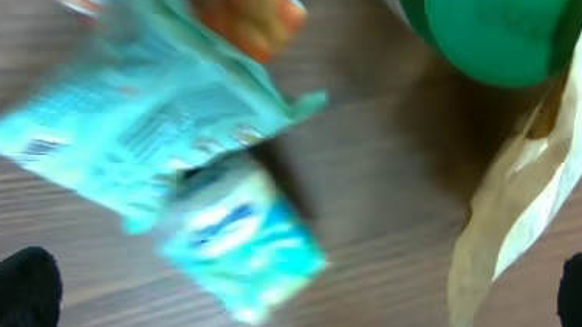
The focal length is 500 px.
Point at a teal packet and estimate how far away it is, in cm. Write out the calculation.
Pixel: (237, 240)
Edge pixels: (194, 281), (281, 193)
Size in pixels = sqrt((281 - 194)^2 + (281 - 193)^2) = 124 px
Real size ≈ 5.7 cm
Depth = focal length * real size / size in pixels = 500 * 5.7 / 124 = 23.0 cm
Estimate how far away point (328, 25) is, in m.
0.218
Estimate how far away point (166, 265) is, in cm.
25.8
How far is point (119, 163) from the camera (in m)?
0.195
